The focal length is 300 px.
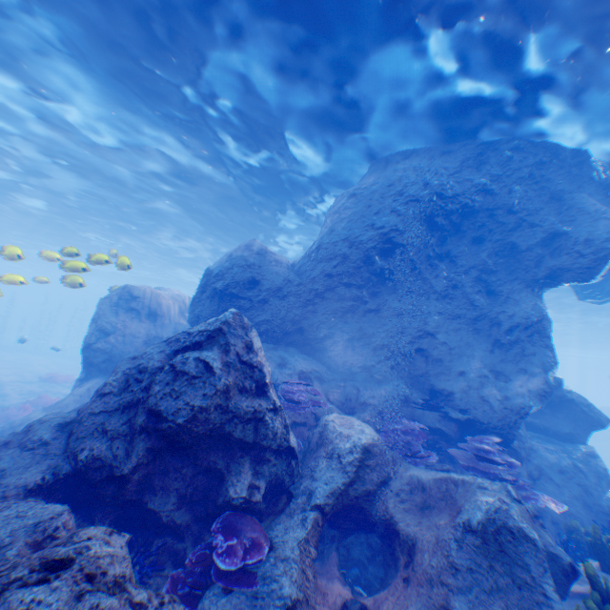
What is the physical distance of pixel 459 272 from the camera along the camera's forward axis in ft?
34.8

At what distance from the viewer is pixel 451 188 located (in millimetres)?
10125

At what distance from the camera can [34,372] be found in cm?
2552

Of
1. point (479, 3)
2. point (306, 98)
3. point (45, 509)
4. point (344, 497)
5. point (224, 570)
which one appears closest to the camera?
point (45, 509)

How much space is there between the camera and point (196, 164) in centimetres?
1454

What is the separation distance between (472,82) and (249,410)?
408 inches

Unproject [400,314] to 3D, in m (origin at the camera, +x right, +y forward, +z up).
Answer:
(3.19, 10.15, -0.30)

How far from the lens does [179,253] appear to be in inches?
1170

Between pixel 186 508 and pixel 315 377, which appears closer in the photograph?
pixel 186 508

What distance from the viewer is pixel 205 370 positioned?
190 inches

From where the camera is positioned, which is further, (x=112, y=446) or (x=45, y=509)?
(x=112, y=446)

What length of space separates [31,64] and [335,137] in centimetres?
1055

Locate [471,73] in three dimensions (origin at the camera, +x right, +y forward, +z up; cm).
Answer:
(454, 832, 631)

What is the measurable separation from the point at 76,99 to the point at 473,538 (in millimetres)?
17294

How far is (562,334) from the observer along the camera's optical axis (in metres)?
39.1

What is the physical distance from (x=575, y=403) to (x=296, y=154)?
13815 millimetres

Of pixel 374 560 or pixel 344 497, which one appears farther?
pixel 374 560

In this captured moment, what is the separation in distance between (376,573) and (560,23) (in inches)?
492

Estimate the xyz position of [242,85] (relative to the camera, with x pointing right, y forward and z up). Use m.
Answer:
(-2.01, 9.80, 7.06)

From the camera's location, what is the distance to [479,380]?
911cm

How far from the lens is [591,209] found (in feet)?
31.8

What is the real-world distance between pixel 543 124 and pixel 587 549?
11.4 m

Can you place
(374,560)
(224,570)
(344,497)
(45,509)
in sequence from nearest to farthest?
(45,509), (224,570), (344,497), (374,560)
